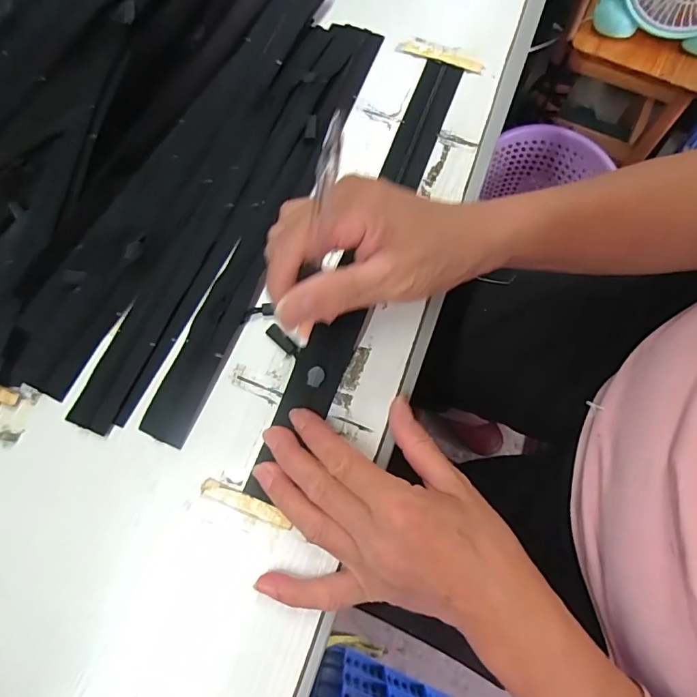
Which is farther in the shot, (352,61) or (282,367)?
(352,61)

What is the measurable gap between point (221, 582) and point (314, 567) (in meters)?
0.05

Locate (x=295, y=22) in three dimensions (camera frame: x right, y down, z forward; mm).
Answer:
(-42, -261, 381)

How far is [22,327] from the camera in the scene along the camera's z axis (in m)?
0.30

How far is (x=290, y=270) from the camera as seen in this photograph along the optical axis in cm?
23.1

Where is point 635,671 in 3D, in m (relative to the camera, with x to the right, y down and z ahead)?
(0.177, 0.199, 0.293)

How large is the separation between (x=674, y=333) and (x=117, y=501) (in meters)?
0.40

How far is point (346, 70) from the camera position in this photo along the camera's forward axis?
0.38m

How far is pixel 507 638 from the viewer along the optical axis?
0.810 ft

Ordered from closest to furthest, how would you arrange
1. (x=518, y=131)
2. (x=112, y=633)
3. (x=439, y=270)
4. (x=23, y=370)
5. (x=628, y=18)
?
(x=439, y=270) < (x=112, y=633) < (x=23, y=370) < (x=628, y=18) < (x=518, y=131)

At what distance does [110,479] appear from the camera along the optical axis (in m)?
0.29

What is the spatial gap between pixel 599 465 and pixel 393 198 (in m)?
0.24

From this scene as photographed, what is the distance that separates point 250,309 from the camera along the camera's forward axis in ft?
1.05

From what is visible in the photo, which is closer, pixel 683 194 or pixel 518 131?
pixel 683 194

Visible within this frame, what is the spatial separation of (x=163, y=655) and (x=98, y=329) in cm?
20.1

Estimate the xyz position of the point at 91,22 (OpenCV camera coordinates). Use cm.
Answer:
(-18.7, -23.8, 34.6)

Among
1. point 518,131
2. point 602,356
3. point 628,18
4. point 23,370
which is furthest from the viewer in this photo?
point 518,131

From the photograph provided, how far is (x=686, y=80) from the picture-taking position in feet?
2.45

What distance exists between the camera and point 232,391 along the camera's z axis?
0.31 meters

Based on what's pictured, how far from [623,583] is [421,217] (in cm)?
26.8

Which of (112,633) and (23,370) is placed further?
(23,370)

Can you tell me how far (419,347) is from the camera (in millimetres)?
315

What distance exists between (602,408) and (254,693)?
29.6 centimetres
